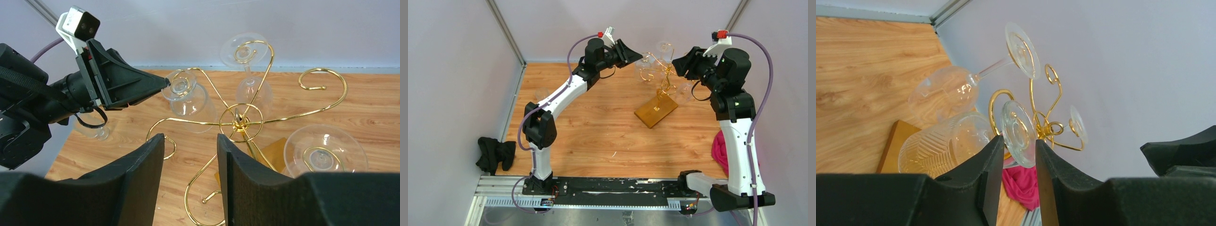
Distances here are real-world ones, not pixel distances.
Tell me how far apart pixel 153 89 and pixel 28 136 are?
19.0cm

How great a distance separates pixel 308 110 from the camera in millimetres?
564

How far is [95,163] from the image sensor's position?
71.9 centimetres

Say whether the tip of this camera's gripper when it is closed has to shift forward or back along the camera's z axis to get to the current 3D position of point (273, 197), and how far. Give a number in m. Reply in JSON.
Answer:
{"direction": "back", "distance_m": 0.104}

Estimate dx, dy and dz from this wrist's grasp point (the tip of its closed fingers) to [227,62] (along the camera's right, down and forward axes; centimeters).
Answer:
(4.9, -9.2, 15.0)

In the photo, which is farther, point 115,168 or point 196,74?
point 196,74

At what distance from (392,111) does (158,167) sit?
62.7 centimetres

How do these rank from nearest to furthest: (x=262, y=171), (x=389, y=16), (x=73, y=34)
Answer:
1. (x=262, y=171)
2. (x=73, y=34)
3. (x=389, y=16)

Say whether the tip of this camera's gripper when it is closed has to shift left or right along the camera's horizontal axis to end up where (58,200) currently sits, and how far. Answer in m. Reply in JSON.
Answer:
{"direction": "left", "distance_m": 0.022}

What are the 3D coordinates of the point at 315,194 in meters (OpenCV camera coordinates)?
(0.018, 0.013, 0.031)

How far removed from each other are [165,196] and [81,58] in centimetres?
44.5

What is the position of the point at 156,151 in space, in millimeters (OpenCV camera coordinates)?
(-23, 23, 114)

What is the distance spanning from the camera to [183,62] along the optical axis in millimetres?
809

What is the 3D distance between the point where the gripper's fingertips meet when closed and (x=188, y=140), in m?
0.50

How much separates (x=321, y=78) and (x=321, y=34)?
13.0 centimetres

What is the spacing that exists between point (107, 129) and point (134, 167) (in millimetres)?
755

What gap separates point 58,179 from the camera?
2.422 feet

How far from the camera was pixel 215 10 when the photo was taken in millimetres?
563

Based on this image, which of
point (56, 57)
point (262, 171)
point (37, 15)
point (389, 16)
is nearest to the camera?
point (262, 171)

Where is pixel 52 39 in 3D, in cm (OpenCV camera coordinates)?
(-57.5, -28.5, 79.4)

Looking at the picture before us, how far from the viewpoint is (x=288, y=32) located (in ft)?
1.84

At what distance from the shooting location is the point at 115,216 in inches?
2.42

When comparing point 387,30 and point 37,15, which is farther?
point 37,15

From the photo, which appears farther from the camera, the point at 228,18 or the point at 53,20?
the point at 53,20

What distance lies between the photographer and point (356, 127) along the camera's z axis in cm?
50.4

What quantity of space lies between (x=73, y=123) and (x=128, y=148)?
0.36 meters

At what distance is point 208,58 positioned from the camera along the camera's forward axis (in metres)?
0.75
